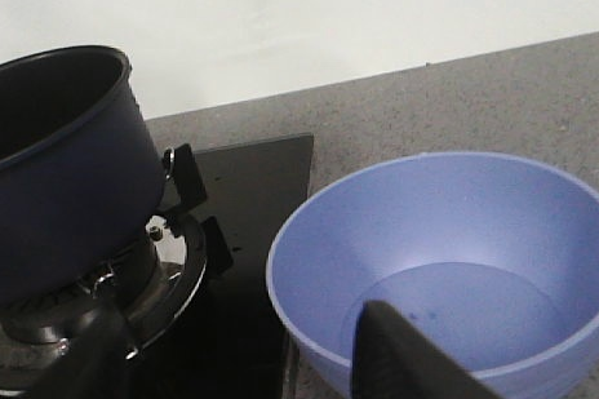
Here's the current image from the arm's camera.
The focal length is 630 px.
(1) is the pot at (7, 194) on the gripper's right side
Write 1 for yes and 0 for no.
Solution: 0
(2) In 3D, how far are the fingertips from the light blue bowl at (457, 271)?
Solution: About 238 millimetres
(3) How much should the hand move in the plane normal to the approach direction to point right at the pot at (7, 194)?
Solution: 112 millimetres left, 43 millimetres down
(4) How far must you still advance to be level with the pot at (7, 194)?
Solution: About 188 millimetres
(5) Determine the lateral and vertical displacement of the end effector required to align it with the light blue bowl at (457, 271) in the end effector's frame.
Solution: 113 millimetres right, 88 millimetres down
